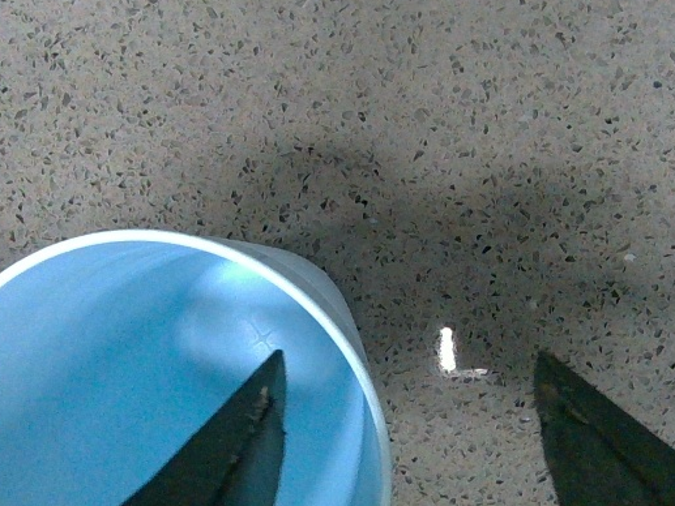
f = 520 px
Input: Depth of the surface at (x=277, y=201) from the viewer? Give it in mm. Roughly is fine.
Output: 159 mm
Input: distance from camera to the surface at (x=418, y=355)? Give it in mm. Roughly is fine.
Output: 159 mm
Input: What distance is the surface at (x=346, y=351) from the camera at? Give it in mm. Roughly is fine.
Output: 78 mm
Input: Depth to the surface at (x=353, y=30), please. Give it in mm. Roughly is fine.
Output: 153 mm
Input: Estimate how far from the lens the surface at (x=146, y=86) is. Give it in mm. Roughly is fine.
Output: 159 mm
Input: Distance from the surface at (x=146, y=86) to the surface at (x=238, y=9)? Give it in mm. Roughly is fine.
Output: 36 mm
